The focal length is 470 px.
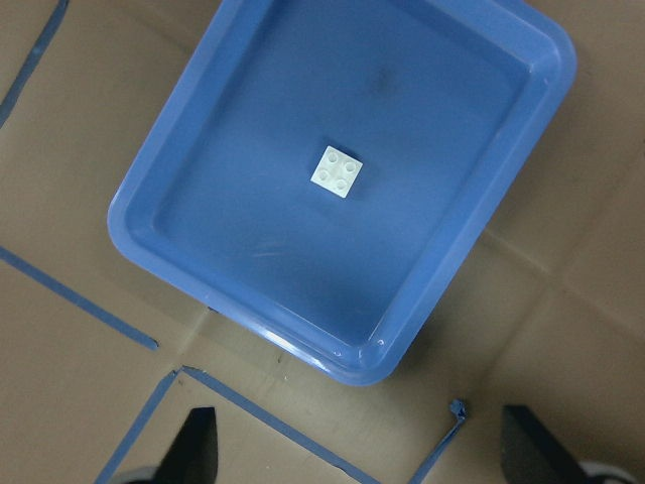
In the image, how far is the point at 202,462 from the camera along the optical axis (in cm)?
12.9

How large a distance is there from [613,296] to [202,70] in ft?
1.346

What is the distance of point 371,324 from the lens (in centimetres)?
42.7

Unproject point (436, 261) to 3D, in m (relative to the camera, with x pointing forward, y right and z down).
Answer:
(0.422, 0.099, 0.018)

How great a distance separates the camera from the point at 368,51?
40.8 centimetres

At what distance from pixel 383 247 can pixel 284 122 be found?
14.2 centimetres

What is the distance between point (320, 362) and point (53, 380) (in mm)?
257

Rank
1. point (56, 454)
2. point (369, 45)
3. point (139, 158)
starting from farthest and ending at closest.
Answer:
point (56, 454) → point (369, 45) → point (139, 158)

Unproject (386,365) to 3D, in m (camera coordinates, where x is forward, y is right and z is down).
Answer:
(0.394, 0.050, 0.105)

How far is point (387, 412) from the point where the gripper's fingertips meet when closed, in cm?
29.7

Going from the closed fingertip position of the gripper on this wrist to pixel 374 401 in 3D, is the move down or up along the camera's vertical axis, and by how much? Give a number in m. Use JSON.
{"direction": "down", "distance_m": 0.091}

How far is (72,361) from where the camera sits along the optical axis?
43.1 cm

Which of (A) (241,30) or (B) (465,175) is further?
(B) (465,175)

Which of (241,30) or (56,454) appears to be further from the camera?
(56,454)

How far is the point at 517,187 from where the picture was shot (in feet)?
1.368

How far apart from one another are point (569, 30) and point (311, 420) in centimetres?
42.0

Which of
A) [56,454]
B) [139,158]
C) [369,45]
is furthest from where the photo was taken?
[56,454]

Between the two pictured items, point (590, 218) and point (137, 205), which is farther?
point (590, 218)

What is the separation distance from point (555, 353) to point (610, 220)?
5.16 inches

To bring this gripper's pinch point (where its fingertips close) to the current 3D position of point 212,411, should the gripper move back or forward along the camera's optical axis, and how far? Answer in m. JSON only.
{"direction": "back", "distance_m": 0.018}

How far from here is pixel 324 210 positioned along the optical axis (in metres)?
0.419

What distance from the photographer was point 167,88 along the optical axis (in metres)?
0.414

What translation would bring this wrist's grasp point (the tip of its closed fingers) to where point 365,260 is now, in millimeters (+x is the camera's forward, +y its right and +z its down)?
(262, 23, -41)

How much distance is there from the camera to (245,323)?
0.376 metres

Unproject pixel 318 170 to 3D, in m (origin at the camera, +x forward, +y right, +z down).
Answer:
(0.410, -0.007, -0.062)

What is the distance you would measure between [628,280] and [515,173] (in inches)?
5.80

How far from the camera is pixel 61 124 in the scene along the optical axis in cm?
41.5
